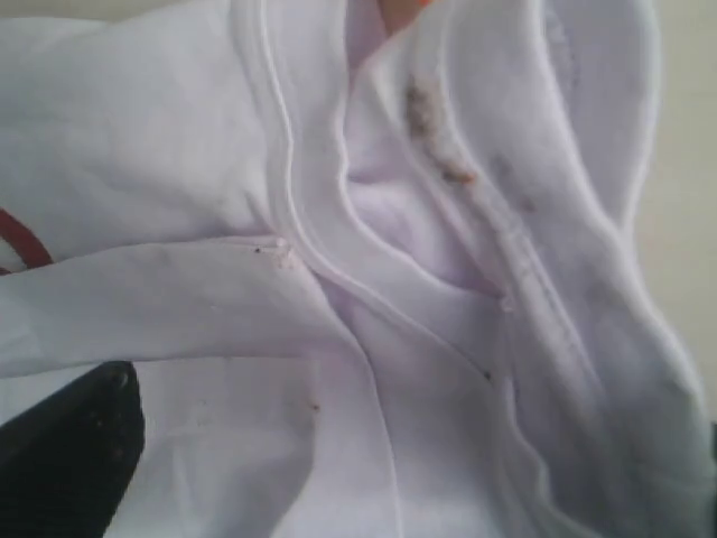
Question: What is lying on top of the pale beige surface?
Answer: The white fabric

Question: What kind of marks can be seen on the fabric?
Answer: It has small brown and dark spots and smudges that look like stains.

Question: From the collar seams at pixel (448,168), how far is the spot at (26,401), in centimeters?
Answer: About 16.4cm apart.

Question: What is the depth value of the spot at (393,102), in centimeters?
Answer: The spot at (393,102) sits about 10.7cm away.

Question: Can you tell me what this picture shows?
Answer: It is a close-up of crumpled white fabric with stitched seams and some stains, lying on a pale surface, with a dark gripper tip at the lower left.

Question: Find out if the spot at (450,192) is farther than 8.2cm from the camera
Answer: Yep.

